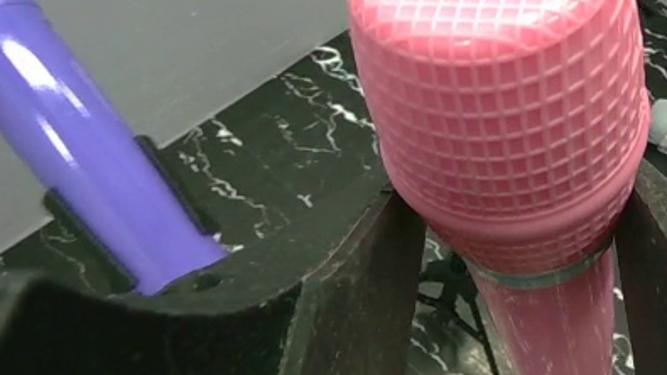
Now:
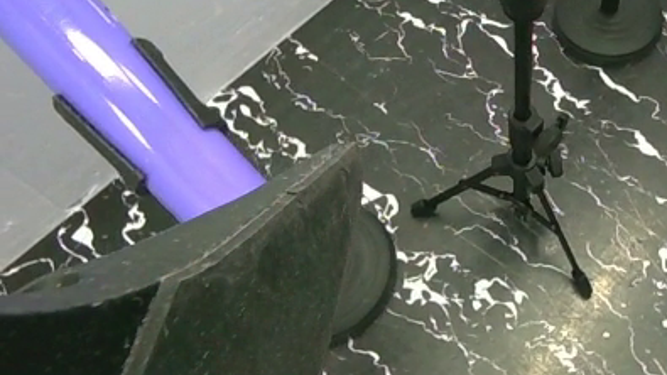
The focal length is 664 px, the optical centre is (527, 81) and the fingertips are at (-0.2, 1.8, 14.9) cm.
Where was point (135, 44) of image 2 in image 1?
[138, 141]
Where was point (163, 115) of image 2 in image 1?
[163, 220]
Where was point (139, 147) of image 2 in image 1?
[134, 253]
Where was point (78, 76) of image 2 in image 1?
[80, 175]
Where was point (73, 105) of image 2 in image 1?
[67, 201]
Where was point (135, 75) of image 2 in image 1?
[142, 177]
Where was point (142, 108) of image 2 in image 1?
[144, 213]
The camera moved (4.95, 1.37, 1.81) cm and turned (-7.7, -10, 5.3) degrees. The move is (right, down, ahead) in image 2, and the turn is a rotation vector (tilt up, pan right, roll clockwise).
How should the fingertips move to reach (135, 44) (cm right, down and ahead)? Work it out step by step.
In image 1: (138, 141)
Lens distortion: small
With the camera's turn undone = (138, 141) rotated by (7.7, 10, -5.3) degrees = (285, 78)
Disparity in x = 285 − 135 = 150 px
Pixels from centre = 285 − 527 = -242 px
Depth = (focal length × move right − pixels from centre × move ahead) / disparity = (664 × 4.95 − (-242) × 1.81) / 150 = (3286.8 − (-438.02)) / 150 = 3724.82 / 150 = 24.8 cm
Right of the camera ≈ -14.8 cm
Down from the camera ≈ -1.4 cm
From the fingertips = (right, down, depth) − fingertips = (-14.8, -1.4, 24.8) − (-0.2, 1.8, 14.9) = (-14.6, -3.2, 9.9) cm
Is that point where the fingertips would close? no
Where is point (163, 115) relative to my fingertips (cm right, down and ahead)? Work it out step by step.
In image 1: (163, 220)
Lens distortion: small
With the camera's turn undone = (163, 220) rotated by (7.7, 10, -5.3) degrees = (316, 147)
Disparity in x = 316 − 163 = 153 px
Pixels from centre = 316 − 527 = -211 px
Depth = (focal length × move right − pixels from centre × move ahead) / disparity = (664 × 4.95 − (-211) × 1.81) / 153 = (3286.8 − (-381.91)) / 153 = 3668.71 / 153 = 24.0 cm
Right of the camera = (x − centre x) × depth / focal length = (163 − 527) × 24.0 / 664 = -13.2 cm
Down from the camera = (y − centre y) × depth / focal length = (115 − 81) × 24.0 / 664 = 1.2 cm
From the fingertips = (right, down, depth) − fingertips = (-13.2, 1.2, 24.0) − (-0.2, 1.8, 14.9) = (-13.0, -0.6, 9.1) cm
Is that point where the fingertips would close? no
